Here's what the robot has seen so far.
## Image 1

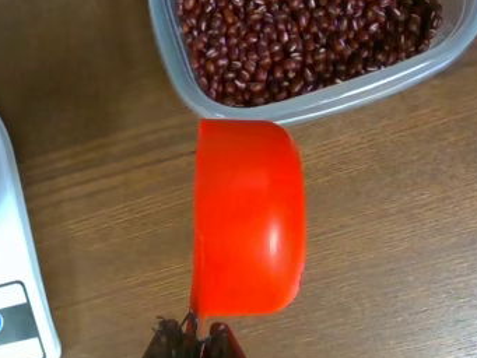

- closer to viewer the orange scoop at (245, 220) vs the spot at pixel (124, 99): orange scoop at (245, 220)
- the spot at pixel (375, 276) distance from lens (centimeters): 28.8
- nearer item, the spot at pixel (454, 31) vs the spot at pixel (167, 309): spot at pixel (454, 31)
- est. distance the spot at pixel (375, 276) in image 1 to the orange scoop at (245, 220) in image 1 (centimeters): 22.0
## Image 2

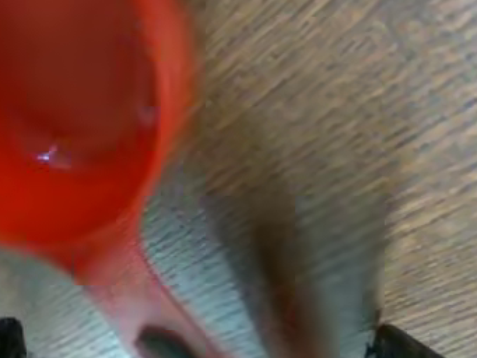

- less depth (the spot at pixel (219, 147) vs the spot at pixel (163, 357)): spot at pixel (219, 147)
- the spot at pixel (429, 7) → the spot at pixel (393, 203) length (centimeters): 3.5
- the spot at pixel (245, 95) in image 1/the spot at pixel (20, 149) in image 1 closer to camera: spot at pixel (245, 95) in image 1
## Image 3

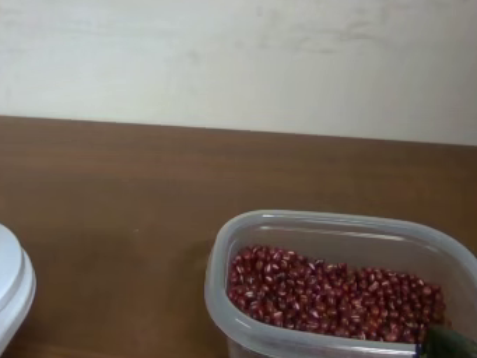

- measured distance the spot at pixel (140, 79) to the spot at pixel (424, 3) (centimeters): 35.6
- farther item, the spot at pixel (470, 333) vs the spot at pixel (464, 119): spot at pixel (464, 119)
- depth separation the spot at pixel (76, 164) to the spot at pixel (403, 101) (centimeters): 8.3
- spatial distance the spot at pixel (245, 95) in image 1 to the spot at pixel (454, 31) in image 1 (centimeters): 10.6
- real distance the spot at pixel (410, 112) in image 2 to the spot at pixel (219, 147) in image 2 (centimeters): 3.6
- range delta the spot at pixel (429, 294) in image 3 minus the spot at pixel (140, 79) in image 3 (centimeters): -29.3
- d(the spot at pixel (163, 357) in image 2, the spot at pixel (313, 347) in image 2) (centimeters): 4.4
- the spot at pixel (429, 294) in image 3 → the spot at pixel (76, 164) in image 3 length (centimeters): 38.8
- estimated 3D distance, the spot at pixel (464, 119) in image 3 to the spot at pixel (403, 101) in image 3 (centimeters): 8.2
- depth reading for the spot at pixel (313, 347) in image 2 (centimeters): 10.9
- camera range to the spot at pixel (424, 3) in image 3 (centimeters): 54.1
